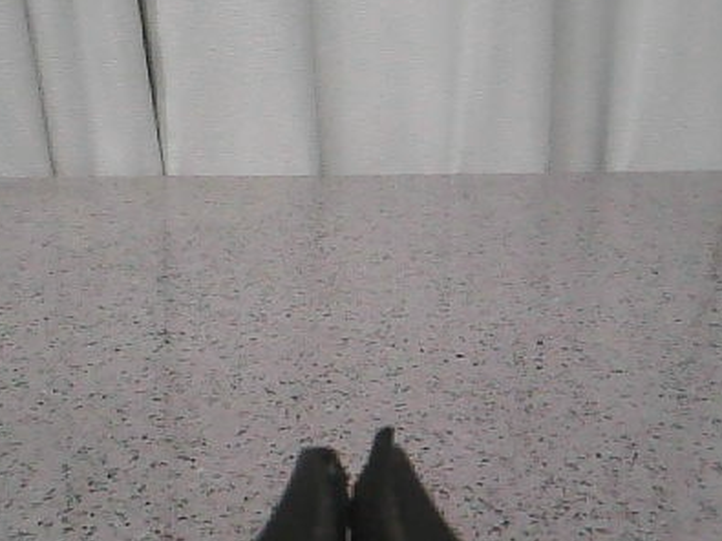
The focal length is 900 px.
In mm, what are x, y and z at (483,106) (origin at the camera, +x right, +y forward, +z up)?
(80, 591, 107)

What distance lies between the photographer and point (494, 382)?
0.347 m

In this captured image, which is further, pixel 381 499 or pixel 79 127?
pixel 79 127

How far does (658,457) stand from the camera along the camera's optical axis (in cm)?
30.2

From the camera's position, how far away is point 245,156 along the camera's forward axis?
598mm

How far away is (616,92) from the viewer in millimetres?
605

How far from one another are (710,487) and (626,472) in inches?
1.00

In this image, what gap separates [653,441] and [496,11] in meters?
0.335

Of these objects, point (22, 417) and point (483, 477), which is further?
point (22, 417)

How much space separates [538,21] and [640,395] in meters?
0.314

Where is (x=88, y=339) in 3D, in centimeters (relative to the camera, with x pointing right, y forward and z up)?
(-11.5, 37.9, -2.9)

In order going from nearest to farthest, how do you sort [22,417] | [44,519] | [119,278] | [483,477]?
[44,519], [483,477], [22,417], [119,278]

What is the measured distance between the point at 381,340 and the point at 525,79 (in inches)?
11.00

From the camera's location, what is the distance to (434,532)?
0.091 meters

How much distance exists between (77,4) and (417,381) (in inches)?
13.88

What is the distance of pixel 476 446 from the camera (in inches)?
12.04

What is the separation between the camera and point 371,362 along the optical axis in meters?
0.362

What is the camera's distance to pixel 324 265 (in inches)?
18.09

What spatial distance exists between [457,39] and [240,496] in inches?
14.81

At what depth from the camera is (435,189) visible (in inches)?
22.97

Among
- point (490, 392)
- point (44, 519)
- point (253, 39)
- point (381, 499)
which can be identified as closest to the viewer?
point (381, 499)

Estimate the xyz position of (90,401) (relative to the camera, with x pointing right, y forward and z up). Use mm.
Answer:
(-99, 332, -48)

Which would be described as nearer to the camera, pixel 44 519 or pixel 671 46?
pixel 44 519
